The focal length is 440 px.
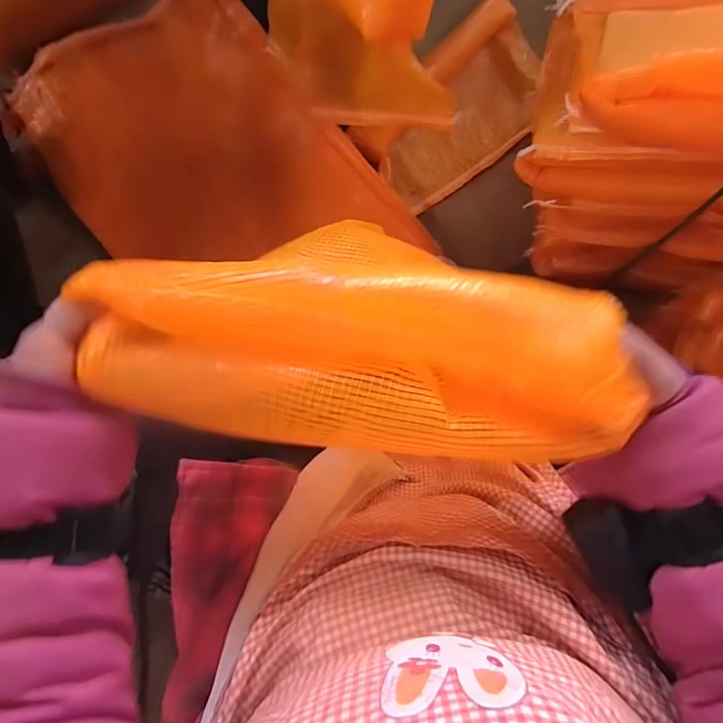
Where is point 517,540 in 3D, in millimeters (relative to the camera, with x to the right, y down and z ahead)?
(124, 143, 351)

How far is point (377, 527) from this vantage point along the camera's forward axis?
38.9cm

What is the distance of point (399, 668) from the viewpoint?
211 millimetres

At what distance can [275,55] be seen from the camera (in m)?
0.79

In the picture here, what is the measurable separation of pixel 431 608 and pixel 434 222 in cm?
73.9

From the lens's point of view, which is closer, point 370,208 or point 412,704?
point 412,704

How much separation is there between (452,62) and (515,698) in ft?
3.32

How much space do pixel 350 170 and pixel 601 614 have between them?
0.73 metres

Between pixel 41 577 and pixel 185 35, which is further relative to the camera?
pixel 185 35

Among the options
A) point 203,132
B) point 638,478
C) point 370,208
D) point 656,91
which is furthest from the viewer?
point 203,132

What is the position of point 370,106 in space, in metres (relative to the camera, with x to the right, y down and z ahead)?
(0.014, -0.401, 0.695)

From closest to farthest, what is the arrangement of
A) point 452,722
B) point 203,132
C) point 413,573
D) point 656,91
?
point 452,722
point 413,573
point 656,91
point 203,132

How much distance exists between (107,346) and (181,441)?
5.80 inches

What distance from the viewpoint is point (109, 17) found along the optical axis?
1034 mm

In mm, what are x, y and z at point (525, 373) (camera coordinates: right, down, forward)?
(89, 7, 239)

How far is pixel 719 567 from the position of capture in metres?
0.26

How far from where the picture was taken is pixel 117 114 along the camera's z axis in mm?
885

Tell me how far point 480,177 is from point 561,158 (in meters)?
0.32

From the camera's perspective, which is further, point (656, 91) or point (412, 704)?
point (656, 91)

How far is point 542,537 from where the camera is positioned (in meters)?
0.38

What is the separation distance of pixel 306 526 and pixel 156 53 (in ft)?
3.25

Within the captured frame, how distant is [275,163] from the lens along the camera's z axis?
0.83 meters

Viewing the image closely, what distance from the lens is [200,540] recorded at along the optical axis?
0.39 m
